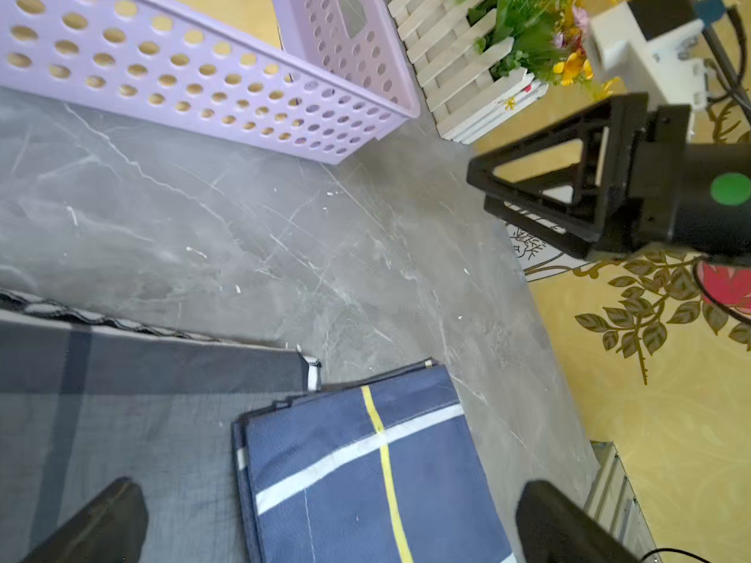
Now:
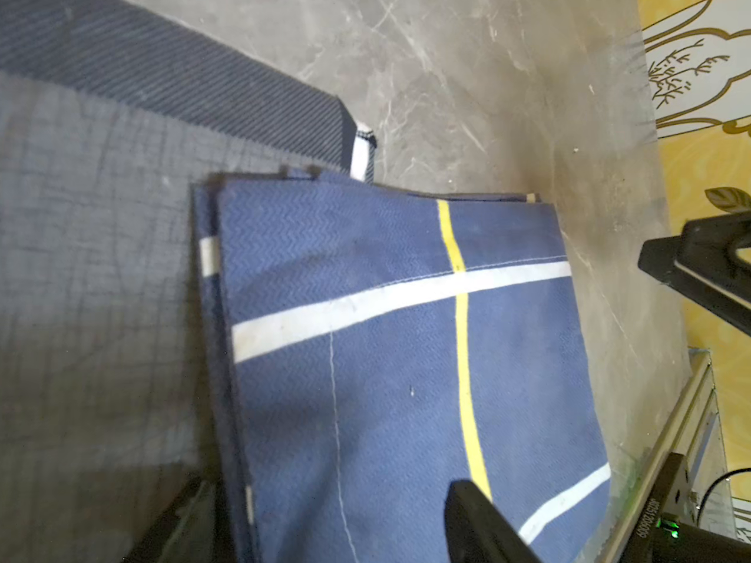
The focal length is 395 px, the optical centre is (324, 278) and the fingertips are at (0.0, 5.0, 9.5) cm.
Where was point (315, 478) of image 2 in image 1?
out of view
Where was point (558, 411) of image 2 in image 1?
[467, 517]
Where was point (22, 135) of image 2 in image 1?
[165, 420]
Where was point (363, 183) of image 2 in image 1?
[316, 394]
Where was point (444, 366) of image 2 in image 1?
[377, 497]
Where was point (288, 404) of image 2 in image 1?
[286, 536]
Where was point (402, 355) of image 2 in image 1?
[348, 495]
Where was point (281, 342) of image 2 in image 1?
[278, 500]
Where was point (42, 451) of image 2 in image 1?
out of view
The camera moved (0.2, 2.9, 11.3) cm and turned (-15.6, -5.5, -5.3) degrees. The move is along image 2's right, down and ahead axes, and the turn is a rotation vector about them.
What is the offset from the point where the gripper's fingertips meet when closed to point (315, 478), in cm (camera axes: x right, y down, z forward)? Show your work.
In image 1: out of view, so can't triangulate
Depth ≈ 10.7 cm
Right of the camera ≈ -0.3 cm
Down from the camera ≈ 5.1 cm
From the fingertips = (right, down, depth) - fingertips = (-0.3, 5.1, 10.7) - (0.0, 5.0, 9.5) = (-0.3, 0.1, 1.2) cm
Between the fingers? maybe
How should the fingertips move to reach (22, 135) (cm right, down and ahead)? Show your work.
In image 1: (165, 420)
Lens distortion: small
Corrected for the turn = (165, 420) rotated by (15.6, 5.5, 5.3) degrees = (208, 292)
Disparity in x = 208 - 22 = 186 px
Pixels from centre = 208 - 324 = -116 px
Depth = (focal length * move right - pixels from centre * move ahead) / disparity = (395 * 0.2 - (-116) * 11.3) / 186 = (79 - (-1310.8)) / 186 = 1389.8 / 186 = 7.5 cm
Right of the camera ≈ -5.8 cm
Down from the camera ≈ -2.5 cm
From the fingertips = (right, down, depth) - fingertips = (-5.8, -2.5, 7.5) - (0.0, 5.0, 9.5) = (-5.8, -7.5, -2.0) cm
Between the fingers? no
